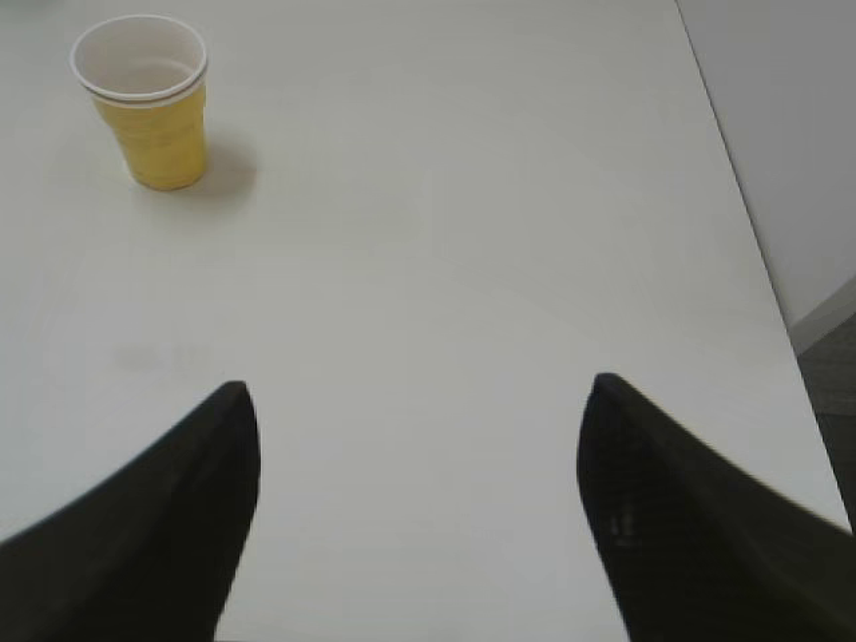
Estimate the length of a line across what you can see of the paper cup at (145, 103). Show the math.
Actual span ≈ 6.2 cm
Endpoints: (108, 125), (207, 69)
Apparent span = √((207 − 108)² + (125 − 69)²) = 114 px
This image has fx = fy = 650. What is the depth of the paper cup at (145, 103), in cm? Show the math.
Depth = focal length × actual span / apparent span = 650 × 6.2 / 114 = 35.4 cm
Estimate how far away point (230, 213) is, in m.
0.426
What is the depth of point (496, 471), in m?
0.361
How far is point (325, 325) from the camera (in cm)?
39.3
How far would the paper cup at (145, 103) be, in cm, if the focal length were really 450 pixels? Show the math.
Depth = focal length × actual span / apparent span = 450 × 6.2 / 114 = 24.5 cm
